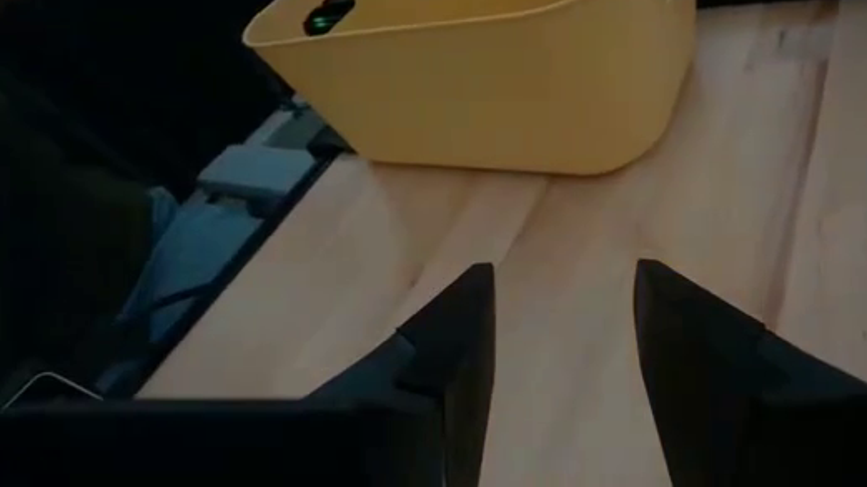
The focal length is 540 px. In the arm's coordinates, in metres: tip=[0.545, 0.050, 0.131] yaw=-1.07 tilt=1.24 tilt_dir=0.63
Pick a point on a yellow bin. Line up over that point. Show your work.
Yellow bin: pixel (501, 62)
Spot straight below the gripper: below the image
Gap right in the image ≈ -0.023 m
Gap up in the image ≈ 0.163 m
Image right, in the arm's axes = (cos(yaw), sin(yaw)) = (cos(-1.07), sin(-1.07)) = (0.480, -0.877)
Image up, in the arm's axes = (-sin(yaw), cos(yaw)) = (0.877, 0.480)
Move = gap right × image right + gap up × image up = -0.023 × (0.480, -0.877) + 0.163 × (0.877, 0.480) = (0.132, 0.098) m
New position = tip + move = (0.545, 0.050) + (0.132, 0.098) = (0.677, 0.148) m
Distance to move = √(0.132² + 0.098²) = 0.164 m
Lined up to begin with (within 0.02 m)? 0.164 ≥ 0.02, so no
